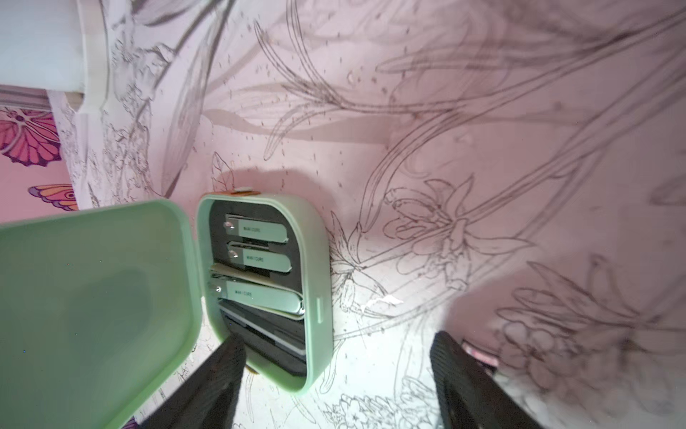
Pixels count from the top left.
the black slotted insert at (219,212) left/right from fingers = Left by 3 inches
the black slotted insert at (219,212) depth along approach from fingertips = 3 inches
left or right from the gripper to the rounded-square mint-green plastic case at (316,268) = Left
